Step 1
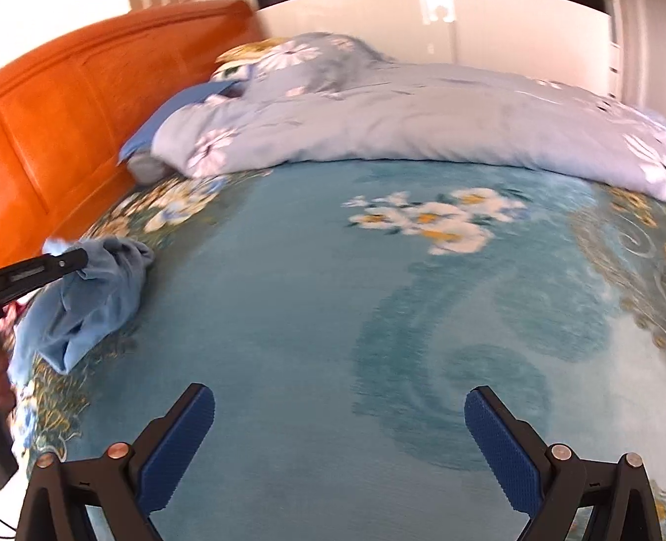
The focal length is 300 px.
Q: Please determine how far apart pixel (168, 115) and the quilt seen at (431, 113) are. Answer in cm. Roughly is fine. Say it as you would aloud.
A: sixty-five centimetres
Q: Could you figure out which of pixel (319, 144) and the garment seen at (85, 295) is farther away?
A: pixel (319, 144)
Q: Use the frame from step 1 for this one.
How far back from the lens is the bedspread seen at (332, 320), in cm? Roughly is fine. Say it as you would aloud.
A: twenty-six centimetres
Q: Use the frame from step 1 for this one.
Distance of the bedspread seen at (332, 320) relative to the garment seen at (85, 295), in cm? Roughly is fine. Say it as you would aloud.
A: twenty-five centimetres
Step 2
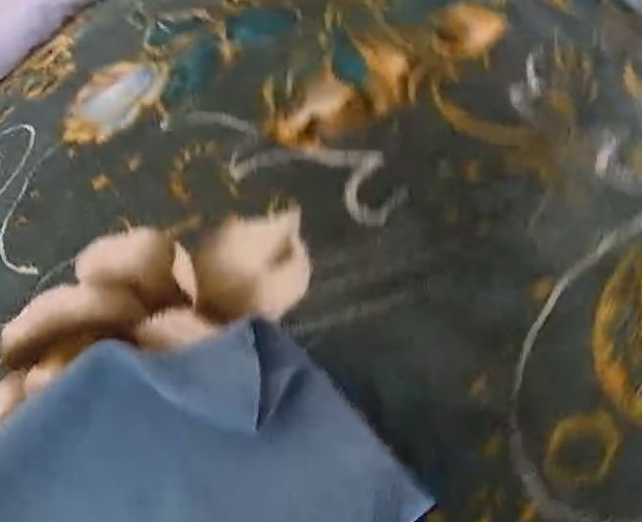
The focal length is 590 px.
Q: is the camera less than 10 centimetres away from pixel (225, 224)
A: no
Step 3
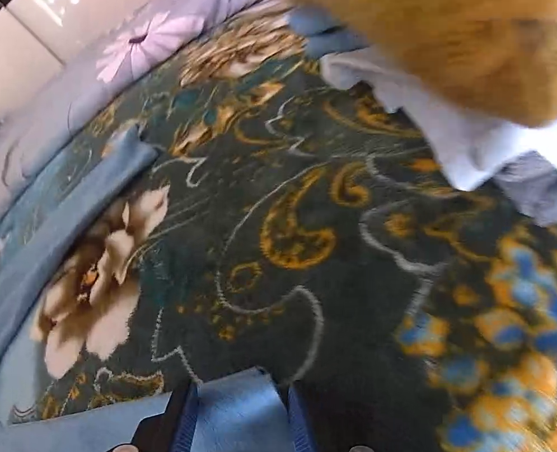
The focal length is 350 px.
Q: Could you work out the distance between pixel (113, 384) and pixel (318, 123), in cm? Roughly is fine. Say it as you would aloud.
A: twenty centimetres
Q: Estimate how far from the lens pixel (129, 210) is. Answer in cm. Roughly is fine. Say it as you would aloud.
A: twenty-six centimetres
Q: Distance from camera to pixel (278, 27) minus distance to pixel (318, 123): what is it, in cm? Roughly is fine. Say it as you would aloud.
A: fifteen centimetres
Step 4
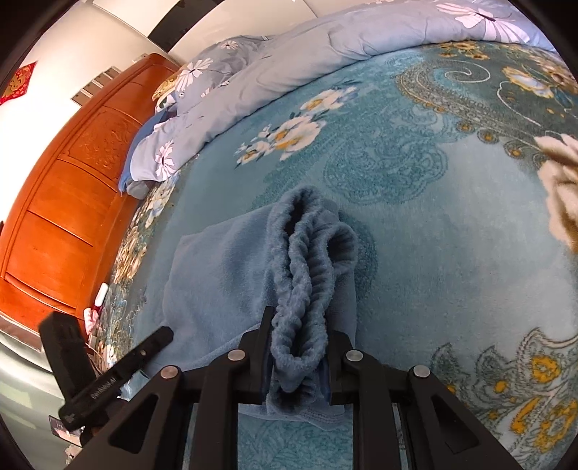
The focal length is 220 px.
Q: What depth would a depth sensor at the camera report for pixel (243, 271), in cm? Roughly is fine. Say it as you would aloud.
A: fourteen centimetres
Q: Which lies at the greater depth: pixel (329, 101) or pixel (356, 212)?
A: pixel (329, 101)
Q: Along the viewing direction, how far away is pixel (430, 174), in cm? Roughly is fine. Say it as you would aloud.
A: fourteen centimetres
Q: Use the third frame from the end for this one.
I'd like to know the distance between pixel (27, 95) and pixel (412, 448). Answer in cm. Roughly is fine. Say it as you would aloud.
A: thirty-eight centimetres
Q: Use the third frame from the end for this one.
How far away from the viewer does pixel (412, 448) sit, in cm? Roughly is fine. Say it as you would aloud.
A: fourteen centimetres
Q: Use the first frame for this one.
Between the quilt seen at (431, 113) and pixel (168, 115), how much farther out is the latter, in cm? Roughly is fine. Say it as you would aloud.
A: seventeen centimetres
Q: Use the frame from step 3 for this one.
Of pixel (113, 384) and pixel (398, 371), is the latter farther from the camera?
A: no
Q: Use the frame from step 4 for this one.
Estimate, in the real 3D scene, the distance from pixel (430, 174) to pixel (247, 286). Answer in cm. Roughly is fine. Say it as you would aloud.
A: sixteen centimetres
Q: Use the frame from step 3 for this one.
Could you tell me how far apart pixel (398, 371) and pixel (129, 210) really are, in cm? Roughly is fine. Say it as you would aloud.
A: twenty-three centimetres
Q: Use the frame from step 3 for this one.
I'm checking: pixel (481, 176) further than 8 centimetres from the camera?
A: yes
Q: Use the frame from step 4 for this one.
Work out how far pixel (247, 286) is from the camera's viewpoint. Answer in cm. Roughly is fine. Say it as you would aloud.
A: fourteen centimetres
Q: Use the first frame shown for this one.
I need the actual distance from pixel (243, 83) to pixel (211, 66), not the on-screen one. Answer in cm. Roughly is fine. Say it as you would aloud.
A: twenty-six centimetres
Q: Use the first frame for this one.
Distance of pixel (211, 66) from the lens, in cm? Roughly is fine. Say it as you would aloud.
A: ninety-four centimetres
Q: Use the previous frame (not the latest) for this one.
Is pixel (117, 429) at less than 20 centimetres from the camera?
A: yes
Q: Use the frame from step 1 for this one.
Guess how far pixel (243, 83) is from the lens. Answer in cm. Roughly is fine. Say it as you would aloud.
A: eighty-six centimetres
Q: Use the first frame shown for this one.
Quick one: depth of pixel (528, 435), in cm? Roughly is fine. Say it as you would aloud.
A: seven centimetres
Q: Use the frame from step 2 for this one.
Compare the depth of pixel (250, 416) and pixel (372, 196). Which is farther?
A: pixel (372, 196)
